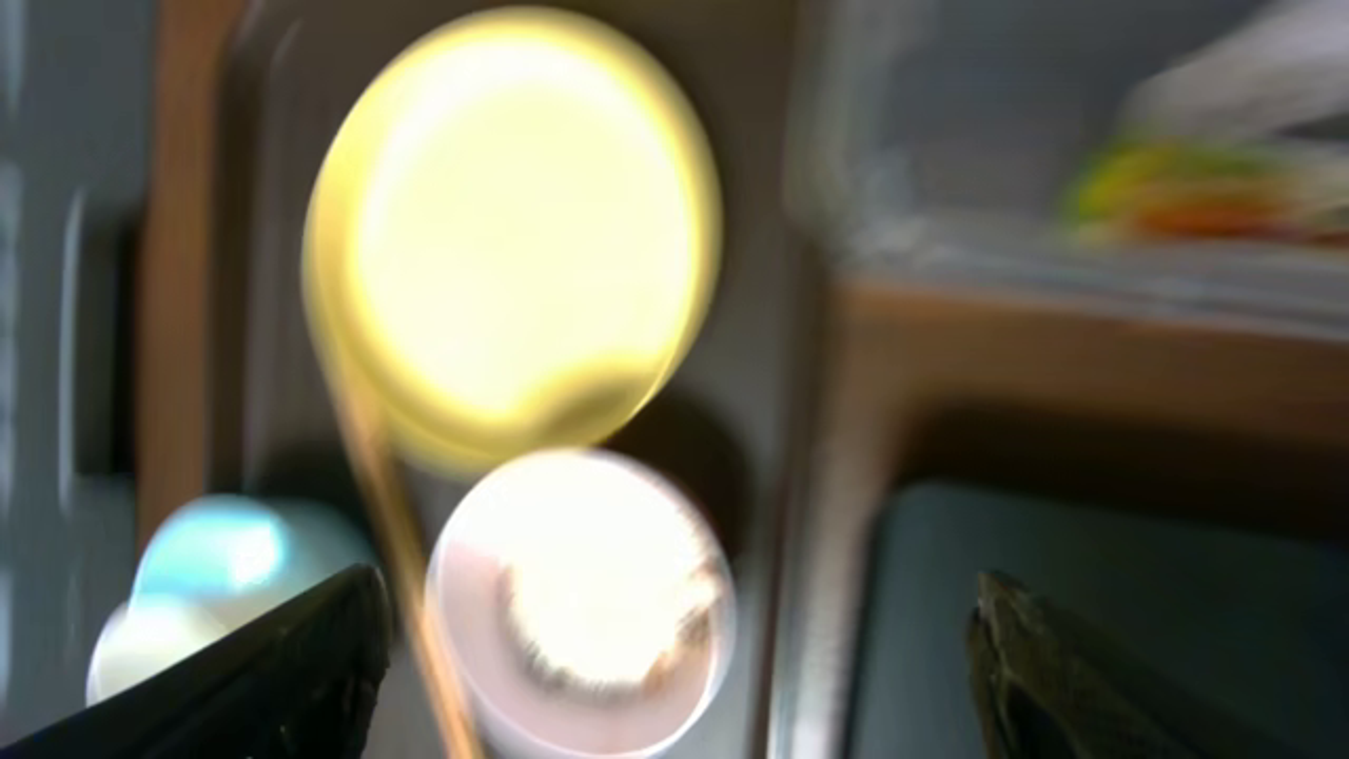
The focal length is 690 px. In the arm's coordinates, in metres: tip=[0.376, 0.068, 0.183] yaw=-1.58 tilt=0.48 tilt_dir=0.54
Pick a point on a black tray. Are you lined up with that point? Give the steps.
Black tray: pixel (719, 431)
Going straight down, the gripper lands at: (791, 452)
Error right in the image ≈ -0.030 m
Error up in the image ≈ 0.008 m
Image right, in the arm's axes = (cos(yaw), sin(yaw)) = (cos(-1.58), sin(-1.58)) = (-0.009, -1.000)
Image up, in the arm's axes = (-sin(yaw), cos(yaw)) = (1.000, -0.009)
Move = error right * image right + error up * image up = -0.030 * (-0.009, -1.000) + 0.008 * (1.000, -0.009) = (0.008, 0.030) m
New position = tip + move = (0.376, 0.068) + (0.008, 0.030) = (0.384, 0.098) m
Length of the move = sqrt(0.008^2 + 0.030^2) = 0.031 m
Lined up (within 0.02 m)? 0.031 >= 0.02, so no
